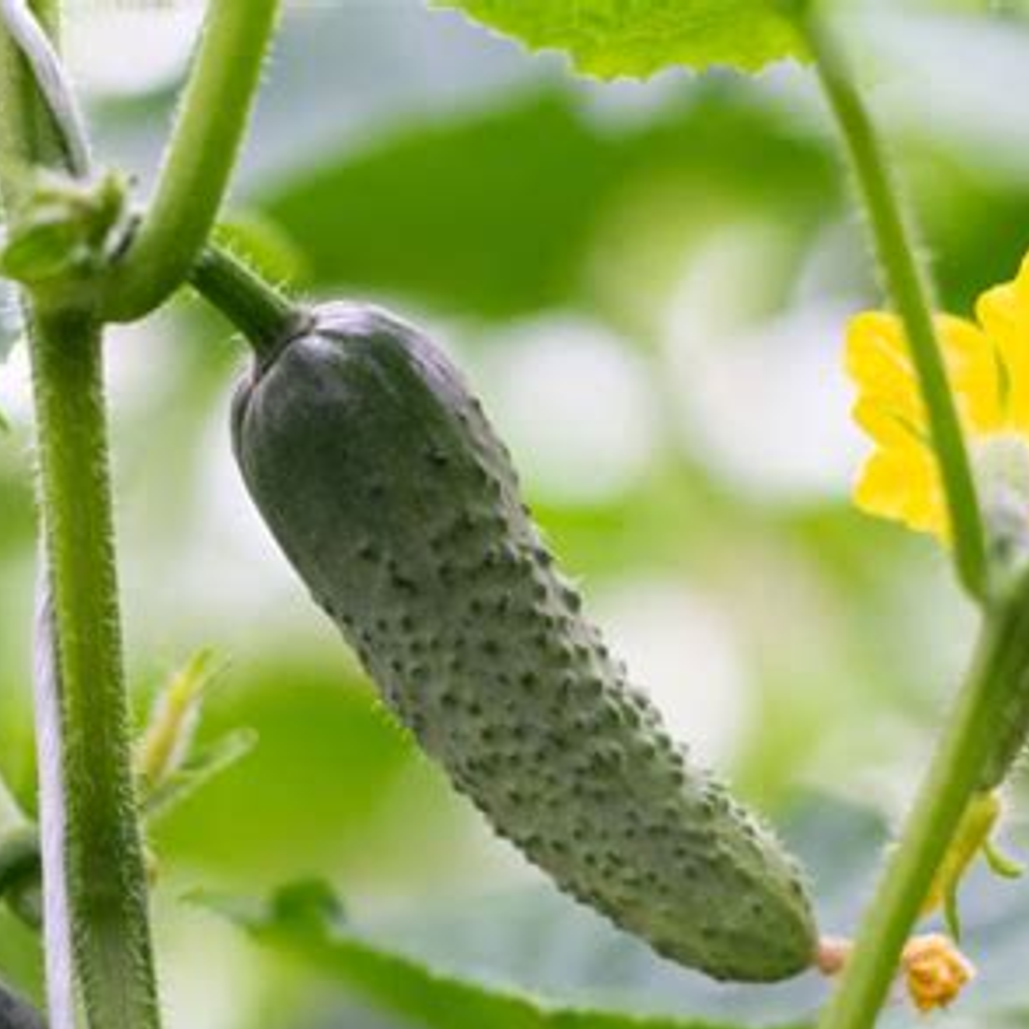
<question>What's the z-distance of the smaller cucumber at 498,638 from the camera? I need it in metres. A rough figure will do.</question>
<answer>0.60 m or so.</answer>
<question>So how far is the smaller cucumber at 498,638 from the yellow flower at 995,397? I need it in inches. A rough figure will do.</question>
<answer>approx 3 in</answer>
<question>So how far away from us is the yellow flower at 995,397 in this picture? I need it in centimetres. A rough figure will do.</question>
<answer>Somewhere near 62 cm.</answer>
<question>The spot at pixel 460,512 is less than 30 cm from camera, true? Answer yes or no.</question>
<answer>No</answer>
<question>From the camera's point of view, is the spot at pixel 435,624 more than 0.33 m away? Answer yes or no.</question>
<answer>Yes</answer>
